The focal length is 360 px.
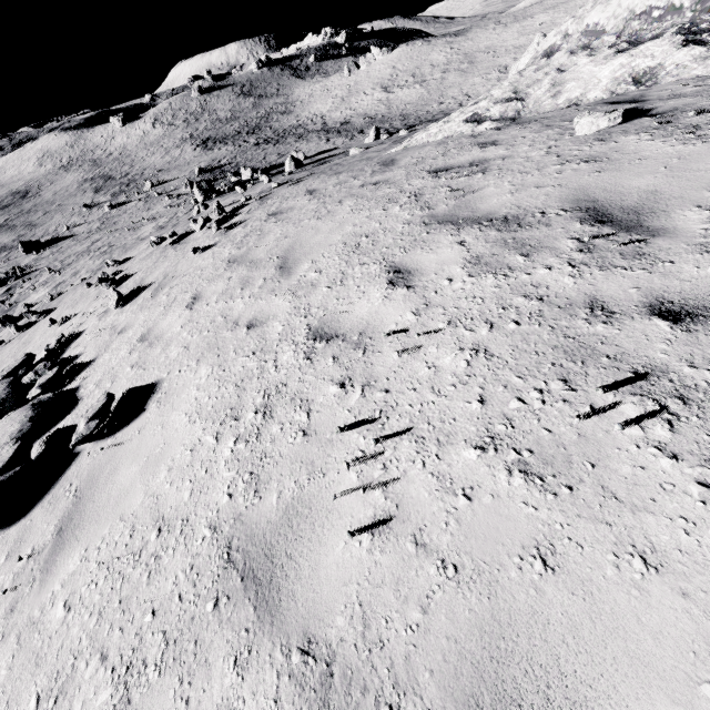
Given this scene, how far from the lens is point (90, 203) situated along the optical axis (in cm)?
5038

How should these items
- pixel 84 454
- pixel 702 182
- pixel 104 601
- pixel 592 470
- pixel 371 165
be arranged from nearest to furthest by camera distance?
pixel 592 470
pixel 104 601
pixel 702 182
pixel 84 454
pixel 371 165

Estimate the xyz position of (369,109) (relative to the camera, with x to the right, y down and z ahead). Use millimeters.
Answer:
(2302, -37767, 54562)

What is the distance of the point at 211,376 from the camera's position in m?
4.26

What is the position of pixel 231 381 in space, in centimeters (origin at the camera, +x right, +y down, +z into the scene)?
(-139, 29, 398)

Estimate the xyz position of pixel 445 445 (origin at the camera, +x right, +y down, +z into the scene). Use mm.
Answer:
(570, 570, 2238)

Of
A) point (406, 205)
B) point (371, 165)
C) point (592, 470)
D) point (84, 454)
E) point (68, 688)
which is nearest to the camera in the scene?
point (592, 470)

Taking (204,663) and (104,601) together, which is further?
(104,601)

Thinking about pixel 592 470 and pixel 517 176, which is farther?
pixel 517 176

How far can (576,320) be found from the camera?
8.28 ft

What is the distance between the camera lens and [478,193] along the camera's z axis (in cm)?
466

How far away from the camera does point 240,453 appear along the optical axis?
3084 millimetres

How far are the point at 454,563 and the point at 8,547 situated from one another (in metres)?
4.71

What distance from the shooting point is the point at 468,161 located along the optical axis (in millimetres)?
5871

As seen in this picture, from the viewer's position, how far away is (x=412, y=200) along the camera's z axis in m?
5.42

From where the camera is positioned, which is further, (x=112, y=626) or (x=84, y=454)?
(x=84, y=454)

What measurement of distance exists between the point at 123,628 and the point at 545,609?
2.66m

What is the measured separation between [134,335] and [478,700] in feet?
23.5

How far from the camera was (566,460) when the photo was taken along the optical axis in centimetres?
188

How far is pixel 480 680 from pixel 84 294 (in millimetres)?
14667

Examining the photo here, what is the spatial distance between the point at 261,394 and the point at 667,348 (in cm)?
316

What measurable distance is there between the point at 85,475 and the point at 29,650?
1695mm

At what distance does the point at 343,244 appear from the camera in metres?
5.13
